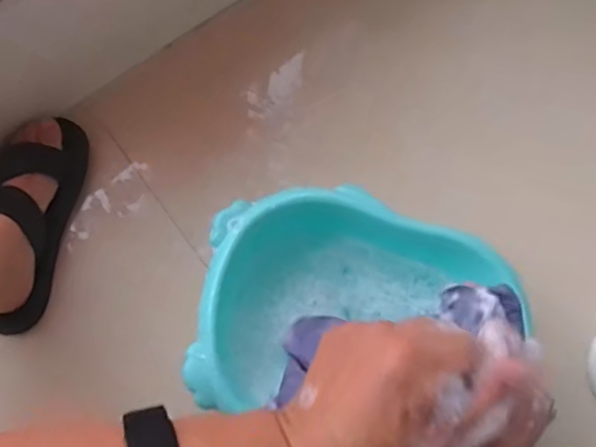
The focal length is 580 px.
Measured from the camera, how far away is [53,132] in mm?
625

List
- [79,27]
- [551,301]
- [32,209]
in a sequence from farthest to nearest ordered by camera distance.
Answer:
[551,301] > [79,27] > [32,209]

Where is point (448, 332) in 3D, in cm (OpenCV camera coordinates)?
(7.1, 5.3, 30.5)

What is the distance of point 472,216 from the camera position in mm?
940

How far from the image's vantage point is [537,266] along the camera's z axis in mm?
895

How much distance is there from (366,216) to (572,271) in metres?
0.398

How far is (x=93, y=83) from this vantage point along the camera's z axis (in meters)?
0.757

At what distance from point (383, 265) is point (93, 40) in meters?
0.468

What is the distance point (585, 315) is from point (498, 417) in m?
0.624

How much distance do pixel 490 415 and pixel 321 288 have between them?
0.346 metres

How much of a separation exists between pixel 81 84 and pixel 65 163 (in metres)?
0.170

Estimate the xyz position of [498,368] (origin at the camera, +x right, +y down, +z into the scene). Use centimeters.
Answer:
(9.1, 6.8, 29.9)

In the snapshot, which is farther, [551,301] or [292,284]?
[551,301]

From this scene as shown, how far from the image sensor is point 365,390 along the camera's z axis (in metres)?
0.287

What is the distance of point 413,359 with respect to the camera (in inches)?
11.11

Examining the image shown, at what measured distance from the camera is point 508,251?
3.010ft

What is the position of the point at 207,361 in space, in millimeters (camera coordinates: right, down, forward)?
(-87, 125, 535)

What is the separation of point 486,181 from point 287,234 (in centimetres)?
44.2

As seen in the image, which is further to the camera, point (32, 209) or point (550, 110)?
point (550, 110)

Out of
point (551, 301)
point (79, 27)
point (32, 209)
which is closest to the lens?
point (32, 209)

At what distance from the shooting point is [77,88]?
74.1cm

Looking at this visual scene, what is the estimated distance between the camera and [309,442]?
0.943ft
